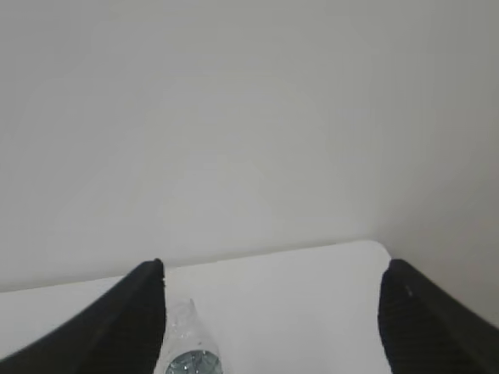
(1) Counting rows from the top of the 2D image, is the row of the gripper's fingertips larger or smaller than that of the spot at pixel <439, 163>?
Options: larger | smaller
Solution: larger
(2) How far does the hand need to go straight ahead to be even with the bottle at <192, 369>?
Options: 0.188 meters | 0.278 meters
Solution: 0.188 meters
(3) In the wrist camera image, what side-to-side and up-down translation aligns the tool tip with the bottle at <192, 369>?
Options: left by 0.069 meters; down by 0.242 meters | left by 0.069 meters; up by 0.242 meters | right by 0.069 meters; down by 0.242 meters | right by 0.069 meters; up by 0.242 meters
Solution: left by 0.069 meters; down by 0.242 meters
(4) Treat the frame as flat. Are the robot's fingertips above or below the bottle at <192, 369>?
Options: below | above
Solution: above
